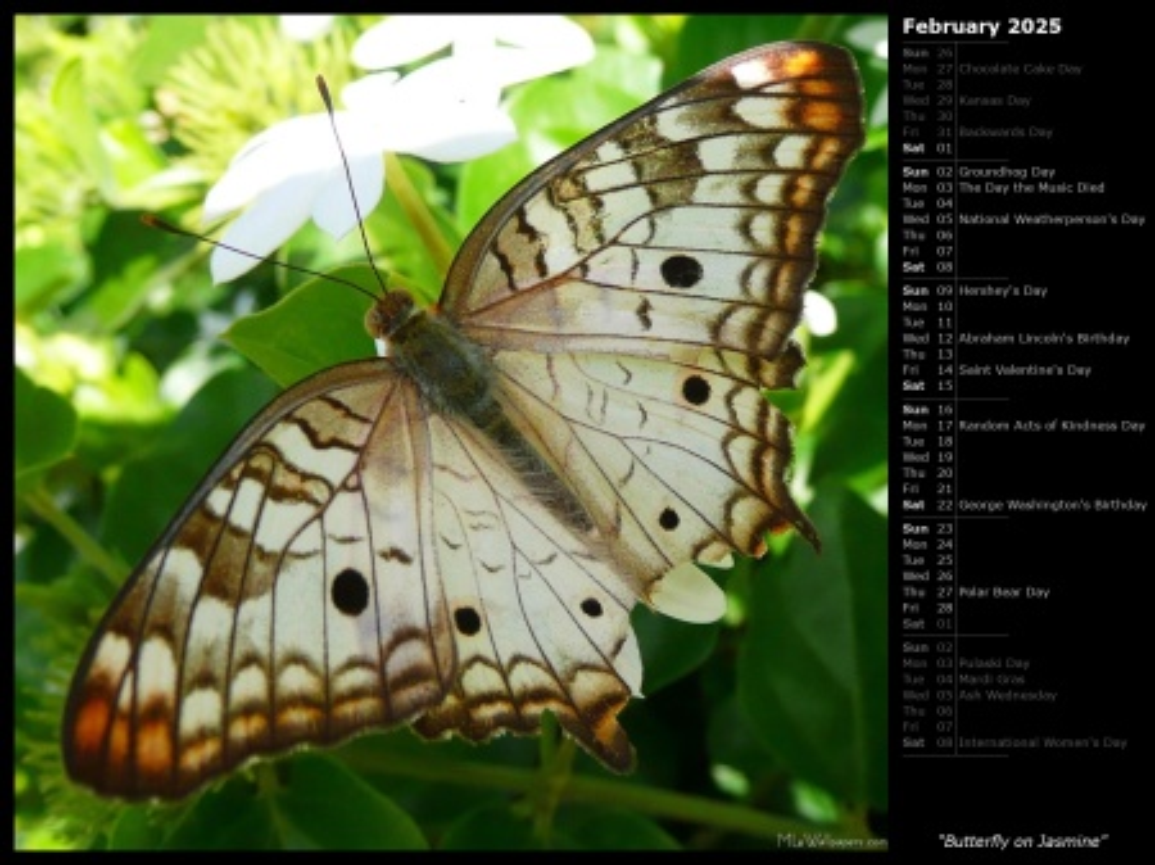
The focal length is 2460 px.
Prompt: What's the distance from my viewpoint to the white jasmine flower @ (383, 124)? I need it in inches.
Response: 6.0 inches

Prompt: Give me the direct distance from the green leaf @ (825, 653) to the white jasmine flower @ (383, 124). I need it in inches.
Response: 1.9 inches

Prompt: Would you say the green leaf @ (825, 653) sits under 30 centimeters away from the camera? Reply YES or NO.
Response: YES

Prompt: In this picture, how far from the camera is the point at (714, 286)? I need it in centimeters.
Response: 15.1 centimeters

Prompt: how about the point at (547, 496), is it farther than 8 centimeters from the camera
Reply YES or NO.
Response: YES

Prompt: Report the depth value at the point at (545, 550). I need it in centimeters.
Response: 15.4 centimeters

